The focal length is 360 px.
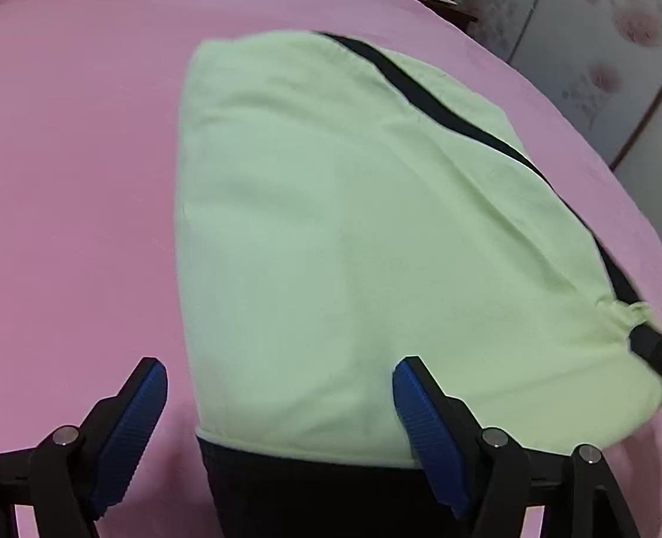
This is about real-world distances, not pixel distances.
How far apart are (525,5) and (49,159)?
181.5 cm

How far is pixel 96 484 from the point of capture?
0.054 metres

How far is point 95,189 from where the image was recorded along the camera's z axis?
197 mm

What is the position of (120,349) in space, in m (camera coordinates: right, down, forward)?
(-0.096, 0.038, 0.146)

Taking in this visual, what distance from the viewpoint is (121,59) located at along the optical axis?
1.055 ft

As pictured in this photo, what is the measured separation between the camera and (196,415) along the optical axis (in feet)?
0.464

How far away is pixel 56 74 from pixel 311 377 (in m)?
0.430

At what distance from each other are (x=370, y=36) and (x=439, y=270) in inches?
21.02

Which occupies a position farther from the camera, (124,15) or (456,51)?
(456,51)

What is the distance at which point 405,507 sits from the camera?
0.110m

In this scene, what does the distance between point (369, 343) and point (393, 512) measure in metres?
0.068

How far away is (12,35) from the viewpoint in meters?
0.346

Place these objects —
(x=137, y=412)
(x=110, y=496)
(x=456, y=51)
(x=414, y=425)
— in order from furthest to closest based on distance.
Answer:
(x=456, y=51) > (x=414, y=425) > (x=137, y=412) > (x=110, y=496)

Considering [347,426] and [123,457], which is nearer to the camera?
[123,457]

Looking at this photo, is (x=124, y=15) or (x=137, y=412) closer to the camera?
(x=137, y=412)

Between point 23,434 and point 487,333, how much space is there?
8.76 inches

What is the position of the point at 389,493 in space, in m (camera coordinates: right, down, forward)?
(0.023, 0.078, 0.110)

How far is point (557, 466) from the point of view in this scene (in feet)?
0.222

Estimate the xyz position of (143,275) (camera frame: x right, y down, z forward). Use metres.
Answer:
(-0.097, 0.003, 0.172)

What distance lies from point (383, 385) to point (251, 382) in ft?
0.165

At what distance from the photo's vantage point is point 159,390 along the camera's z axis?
99mm

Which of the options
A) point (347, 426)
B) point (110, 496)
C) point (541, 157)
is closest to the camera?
point (110, 496)

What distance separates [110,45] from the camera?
0.343m
